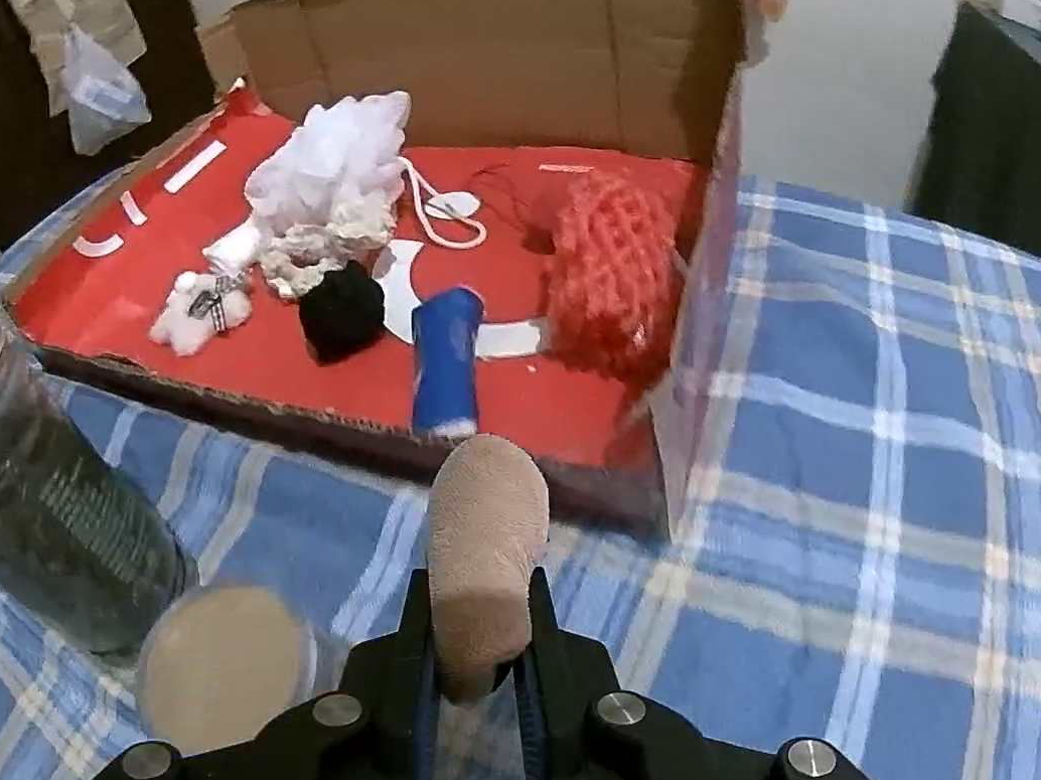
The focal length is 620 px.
**The beige plush roll at (490, 498) — how wide is it in reality in cm?**
1.7

**Which is closer: the cardboard box at (614, 44), the beige plush roll at (490, 498)?**
beige plush roll

**If I drew a straight line from the cardboard box at (614, 44) to the beige plush roll at (490, 498), how long would it be in cm?**
30.7

